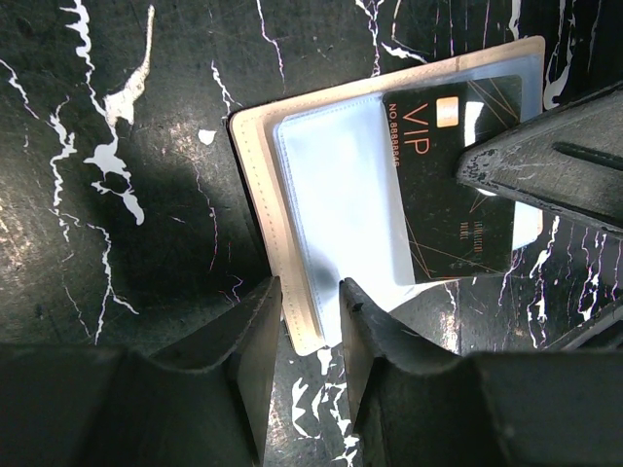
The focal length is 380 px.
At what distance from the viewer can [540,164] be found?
14.3cm

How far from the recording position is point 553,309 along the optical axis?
265 mm

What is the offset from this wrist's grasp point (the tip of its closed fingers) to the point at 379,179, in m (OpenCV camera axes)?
(0.029, -0.043, 0.007)

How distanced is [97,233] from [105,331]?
3.4 centimetres

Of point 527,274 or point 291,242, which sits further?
point 527,274

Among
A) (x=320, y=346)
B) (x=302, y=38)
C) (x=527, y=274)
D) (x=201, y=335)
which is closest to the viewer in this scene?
(x=201, y=335)

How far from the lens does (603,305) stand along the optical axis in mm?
300

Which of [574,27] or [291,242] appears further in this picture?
[574,27]

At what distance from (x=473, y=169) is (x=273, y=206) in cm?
8.1

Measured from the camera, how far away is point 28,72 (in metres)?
0.100

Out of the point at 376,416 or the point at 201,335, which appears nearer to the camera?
the point at 376,416

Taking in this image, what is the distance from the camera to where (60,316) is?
119 mm

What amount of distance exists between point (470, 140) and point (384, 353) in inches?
4.32

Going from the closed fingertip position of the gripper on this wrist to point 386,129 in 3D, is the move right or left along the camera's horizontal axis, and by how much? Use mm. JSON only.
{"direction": "right", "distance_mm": 32}

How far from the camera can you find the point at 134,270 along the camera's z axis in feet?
0.413

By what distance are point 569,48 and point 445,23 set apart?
92mm

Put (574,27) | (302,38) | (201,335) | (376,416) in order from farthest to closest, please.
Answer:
(574,27) → (302,38) → (201,335) → (376,416)

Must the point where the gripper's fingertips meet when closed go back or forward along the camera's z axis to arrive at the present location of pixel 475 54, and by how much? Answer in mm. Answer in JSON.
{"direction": "forward", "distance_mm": 20}

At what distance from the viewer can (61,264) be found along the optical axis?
0.378ft

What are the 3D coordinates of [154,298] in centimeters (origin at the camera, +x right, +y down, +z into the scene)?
(-5.5, 2.1, 13.1)

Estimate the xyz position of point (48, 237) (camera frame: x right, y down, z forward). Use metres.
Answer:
(-0.079, 0.000, 0.112)

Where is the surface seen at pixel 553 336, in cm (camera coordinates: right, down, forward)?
(17.6, 7.2, 27.4)

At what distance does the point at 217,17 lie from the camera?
118mm

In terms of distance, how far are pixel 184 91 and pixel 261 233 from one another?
0.055 metres

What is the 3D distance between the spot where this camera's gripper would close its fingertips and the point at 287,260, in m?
0.013

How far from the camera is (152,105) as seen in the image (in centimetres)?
11.6

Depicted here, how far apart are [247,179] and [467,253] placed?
0.333 feet
